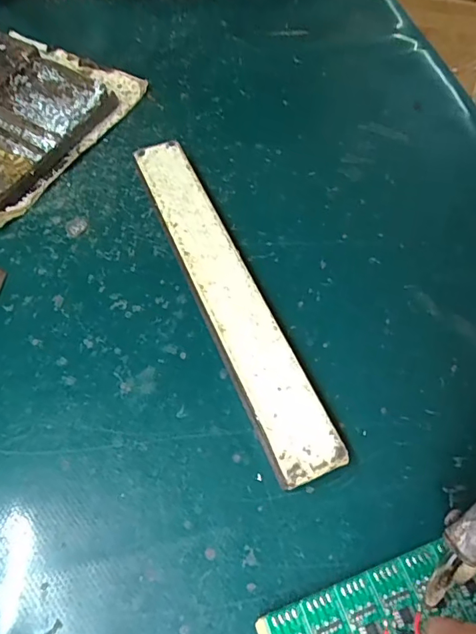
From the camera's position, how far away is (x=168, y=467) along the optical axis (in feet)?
0.689

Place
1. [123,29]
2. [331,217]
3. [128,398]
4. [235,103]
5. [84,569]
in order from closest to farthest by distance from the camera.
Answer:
[84,569]
[128,398]
[331,217]
[235,103]
[123,29]

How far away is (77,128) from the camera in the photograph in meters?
0.300

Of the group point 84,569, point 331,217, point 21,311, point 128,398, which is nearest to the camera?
point 84,569

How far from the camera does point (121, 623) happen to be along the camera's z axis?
18.1 centimetres

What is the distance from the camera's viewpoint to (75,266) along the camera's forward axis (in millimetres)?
263

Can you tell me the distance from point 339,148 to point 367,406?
169mm

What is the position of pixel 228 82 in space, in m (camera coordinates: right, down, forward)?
(-0.007, -0.162, 0.342)

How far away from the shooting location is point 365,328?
0.245m

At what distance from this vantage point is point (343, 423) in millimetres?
220

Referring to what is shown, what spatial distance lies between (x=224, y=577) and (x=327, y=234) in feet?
0.579

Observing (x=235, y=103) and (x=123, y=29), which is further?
(x=123, y=29)

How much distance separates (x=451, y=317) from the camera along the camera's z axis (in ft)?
0.812

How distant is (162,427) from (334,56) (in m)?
0.291

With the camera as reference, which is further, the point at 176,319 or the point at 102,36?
the point at 102,36

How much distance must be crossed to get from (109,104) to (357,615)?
0.311 metres

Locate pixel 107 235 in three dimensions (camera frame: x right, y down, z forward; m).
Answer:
(-0.072, -0.045, 0.274)

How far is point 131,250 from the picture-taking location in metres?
0.269

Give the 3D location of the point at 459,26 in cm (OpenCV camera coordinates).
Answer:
(40.6, -53.2, 90.9)

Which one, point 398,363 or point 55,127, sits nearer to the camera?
point 398,363

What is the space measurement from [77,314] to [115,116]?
0.483ft

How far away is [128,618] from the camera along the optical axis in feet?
0.597

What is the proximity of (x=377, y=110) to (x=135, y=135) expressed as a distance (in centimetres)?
15.9
